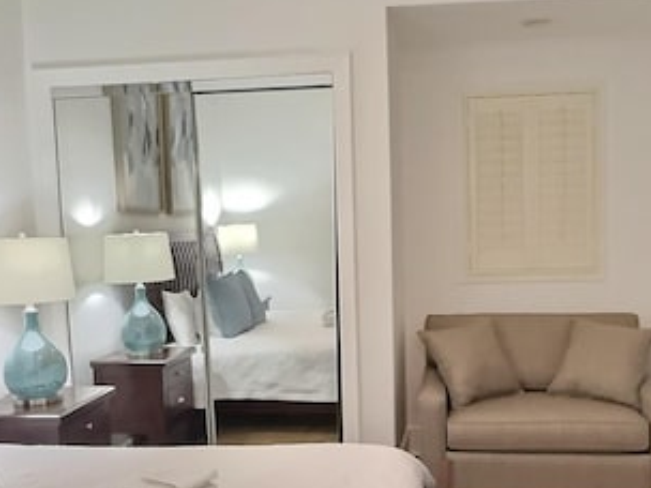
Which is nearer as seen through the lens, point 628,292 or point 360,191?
point 360,191

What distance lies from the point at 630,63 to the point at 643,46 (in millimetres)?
112

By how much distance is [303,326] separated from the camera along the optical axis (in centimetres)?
367

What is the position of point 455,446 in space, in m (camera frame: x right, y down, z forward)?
(0.64, 1.00, 3.48)

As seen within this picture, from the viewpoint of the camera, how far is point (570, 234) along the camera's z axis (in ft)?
13.9

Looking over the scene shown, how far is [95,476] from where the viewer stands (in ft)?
7.00

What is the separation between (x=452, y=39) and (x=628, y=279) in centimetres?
173

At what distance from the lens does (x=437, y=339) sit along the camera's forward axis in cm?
385

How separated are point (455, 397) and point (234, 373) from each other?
1146 millimetres

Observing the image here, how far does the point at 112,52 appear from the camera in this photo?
3756 mm

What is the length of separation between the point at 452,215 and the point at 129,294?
1921mm

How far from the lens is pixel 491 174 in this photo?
14.2ft

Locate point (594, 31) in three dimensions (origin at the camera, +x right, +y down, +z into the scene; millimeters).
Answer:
(1497, -1174, 4044)

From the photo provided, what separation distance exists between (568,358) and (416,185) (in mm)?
1350

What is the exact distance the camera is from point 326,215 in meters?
3.60

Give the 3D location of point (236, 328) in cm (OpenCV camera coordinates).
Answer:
(-45, 44, 372)

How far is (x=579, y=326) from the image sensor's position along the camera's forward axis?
393 cm

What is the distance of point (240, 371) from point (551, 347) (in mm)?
1720

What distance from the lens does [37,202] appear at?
3.77m
